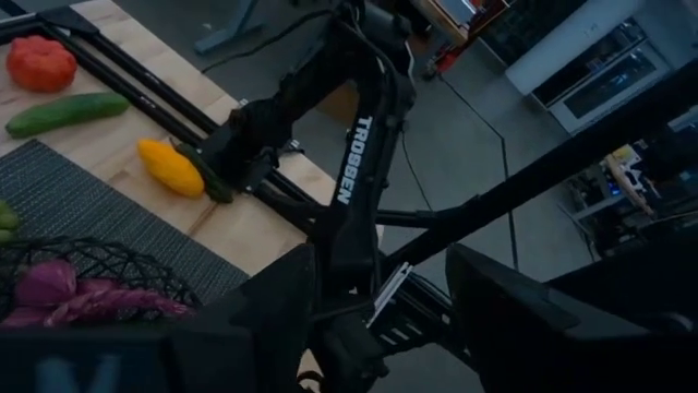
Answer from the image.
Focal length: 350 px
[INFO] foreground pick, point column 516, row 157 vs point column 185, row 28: point column 185, row 28
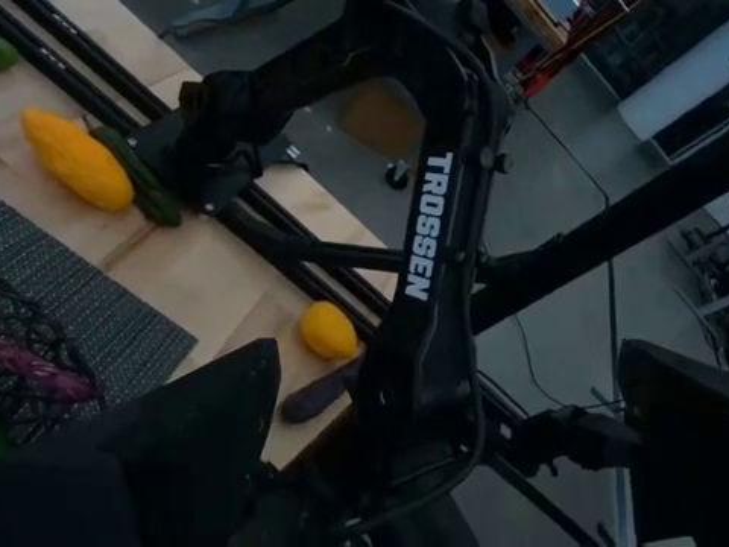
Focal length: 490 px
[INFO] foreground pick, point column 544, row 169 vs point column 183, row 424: point column 183, row 424
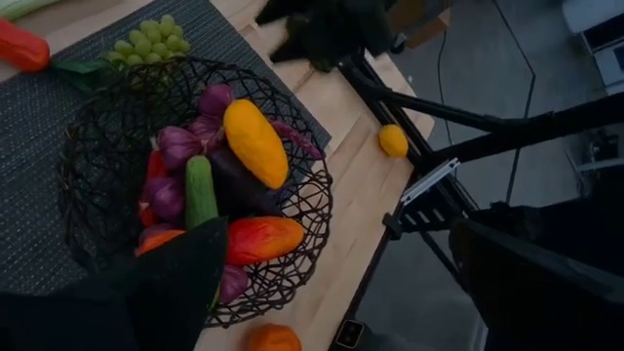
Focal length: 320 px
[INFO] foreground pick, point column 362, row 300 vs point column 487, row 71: point column 362, row 300
